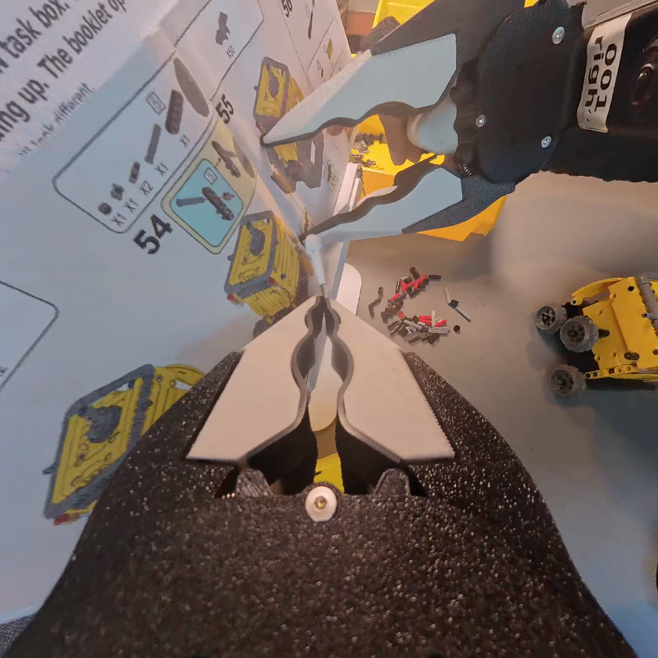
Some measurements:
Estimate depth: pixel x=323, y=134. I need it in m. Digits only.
0.188
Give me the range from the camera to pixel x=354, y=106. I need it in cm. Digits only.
13.4
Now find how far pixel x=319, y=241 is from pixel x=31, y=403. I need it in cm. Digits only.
13.9
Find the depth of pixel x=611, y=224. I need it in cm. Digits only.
42.0
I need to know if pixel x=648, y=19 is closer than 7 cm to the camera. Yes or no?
no
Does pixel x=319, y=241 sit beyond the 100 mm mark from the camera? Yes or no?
yes
